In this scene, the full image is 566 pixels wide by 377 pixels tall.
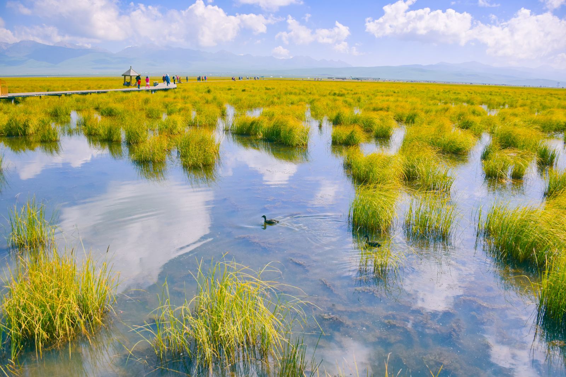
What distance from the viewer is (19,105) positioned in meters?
23.7

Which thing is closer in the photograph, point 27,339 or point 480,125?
point 27,339

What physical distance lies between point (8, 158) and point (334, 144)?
487 inches

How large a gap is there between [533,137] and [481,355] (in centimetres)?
1333

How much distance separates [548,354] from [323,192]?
658 centimetres

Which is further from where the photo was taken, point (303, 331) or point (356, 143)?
point (356, 143)

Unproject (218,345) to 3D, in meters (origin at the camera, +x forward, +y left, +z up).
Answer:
(4.38, 0.73, -1.80)

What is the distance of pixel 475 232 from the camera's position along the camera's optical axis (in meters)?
8.02

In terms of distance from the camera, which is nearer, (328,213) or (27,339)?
(27,339)

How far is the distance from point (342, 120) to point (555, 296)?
1694 cm

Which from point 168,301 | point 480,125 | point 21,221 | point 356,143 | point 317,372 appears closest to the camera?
point 317,372

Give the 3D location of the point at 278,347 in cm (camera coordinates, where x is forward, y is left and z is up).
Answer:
(452, 5, -189)

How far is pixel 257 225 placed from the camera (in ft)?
26.7

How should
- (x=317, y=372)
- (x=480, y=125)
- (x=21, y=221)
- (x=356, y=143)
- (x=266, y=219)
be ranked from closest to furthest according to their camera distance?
(x=317, y=372) → (x=21, y=221) → (x=266, y=219) → (x=356, y=143) → (x=480, y=125)

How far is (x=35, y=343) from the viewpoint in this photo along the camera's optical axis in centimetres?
413

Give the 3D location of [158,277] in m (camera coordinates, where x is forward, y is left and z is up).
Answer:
(6.06, 1.98, -1.41)

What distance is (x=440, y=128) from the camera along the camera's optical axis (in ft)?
55.6

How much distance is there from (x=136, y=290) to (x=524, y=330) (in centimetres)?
540

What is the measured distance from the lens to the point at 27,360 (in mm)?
4160

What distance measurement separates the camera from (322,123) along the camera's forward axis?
891 inches

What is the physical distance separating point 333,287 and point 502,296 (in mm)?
2579

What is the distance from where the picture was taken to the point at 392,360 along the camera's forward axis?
4.46 metres

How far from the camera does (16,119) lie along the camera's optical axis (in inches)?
683
